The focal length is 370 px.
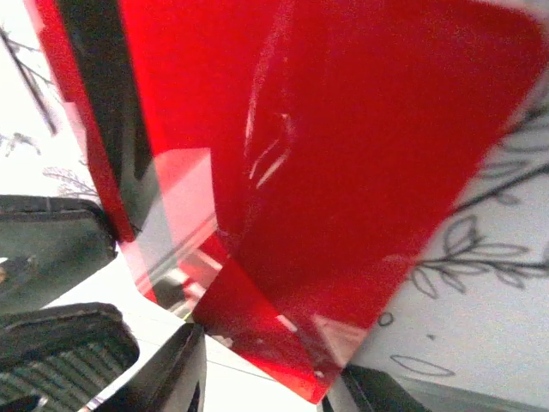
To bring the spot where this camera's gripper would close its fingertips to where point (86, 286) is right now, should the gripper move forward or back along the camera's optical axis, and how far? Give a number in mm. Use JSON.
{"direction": "forward", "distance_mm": 24}

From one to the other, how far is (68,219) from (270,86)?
55 millimetres

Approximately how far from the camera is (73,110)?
53 mm

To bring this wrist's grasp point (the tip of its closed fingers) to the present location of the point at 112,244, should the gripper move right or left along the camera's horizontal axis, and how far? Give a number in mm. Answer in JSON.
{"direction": "left", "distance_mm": 33}

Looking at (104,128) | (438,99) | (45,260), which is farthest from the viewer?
(45,260)

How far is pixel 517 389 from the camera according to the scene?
49mm

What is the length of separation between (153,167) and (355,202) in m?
0.030

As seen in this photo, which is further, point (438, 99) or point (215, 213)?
point (215, 213)

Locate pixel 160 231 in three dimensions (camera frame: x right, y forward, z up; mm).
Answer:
(-20, 65, -5)

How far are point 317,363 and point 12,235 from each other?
6.2 centimetres

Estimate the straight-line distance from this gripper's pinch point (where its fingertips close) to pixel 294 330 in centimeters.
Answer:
3.5

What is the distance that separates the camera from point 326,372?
0.232 ft

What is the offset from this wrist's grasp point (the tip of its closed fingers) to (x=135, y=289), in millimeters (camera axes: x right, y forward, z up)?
(-37, 6, 11)

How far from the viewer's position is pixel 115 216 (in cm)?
7.1

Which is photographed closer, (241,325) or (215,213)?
(215,213)

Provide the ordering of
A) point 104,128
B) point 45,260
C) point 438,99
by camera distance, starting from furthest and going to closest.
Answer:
point 45,260, point 104,128, point 438,99

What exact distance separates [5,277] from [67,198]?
0.074 ft

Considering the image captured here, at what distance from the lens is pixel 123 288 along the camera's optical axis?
104 millimetres

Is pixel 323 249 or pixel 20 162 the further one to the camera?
pixel 20 162

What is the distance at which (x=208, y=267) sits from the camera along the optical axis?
65 millimetres

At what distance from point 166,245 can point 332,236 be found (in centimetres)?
3.6

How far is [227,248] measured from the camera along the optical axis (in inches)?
2.25

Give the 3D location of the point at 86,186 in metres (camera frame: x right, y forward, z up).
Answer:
(-0.036, 0.069, 0.004)

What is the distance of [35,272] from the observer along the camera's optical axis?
74mm

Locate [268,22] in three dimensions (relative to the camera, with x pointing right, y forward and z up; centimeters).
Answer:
(-0.1, 3.0, 1.5)

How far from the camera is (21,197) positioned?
0.222 ft

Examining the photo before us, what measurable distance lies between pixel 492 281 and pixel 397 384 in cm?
3.1
